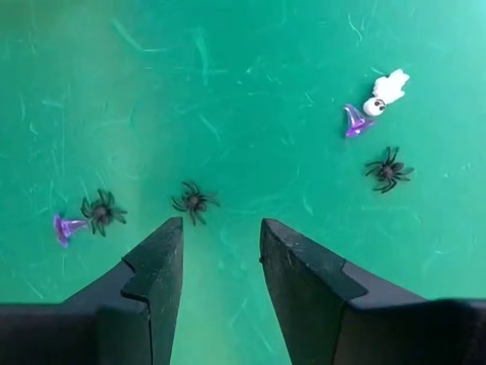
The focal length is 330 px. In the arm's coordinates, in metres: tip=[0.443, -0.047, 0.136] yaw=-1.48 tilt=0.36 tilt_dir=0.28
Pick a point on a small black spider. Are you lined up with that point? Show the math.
Small black spider: at (195, 201)
Where the gripper would land: (226, 206)
Offset right in the picture ≈ -0.023 m
Offset up in the picture ≈ 0.004 m
Picture right, in the arm's axes = (cos(yaw), sin(yaw)) = (cos(-1.48), sin(-1.48)) = (0.091, -0.996)
Picture up, in the arm's axes = (-sin(yaw), cos(yaw)) = (0.996, 0.091)
Move = offset right × picture right + offset up × picture up = -0.023 × (0.091, -0.996) + 0.004 × (0.996, 0.091) = (0.002, 0.023) m
Goal = tip + move = (0.443, -0.047) + (0.002, 0.023) = (0.445, -0.024) m
Length of the move = √(0.002² + 0.023²) = 0.023 m
Lined up (within 0.02 m)? 0.023 ≥ 0.02, so no
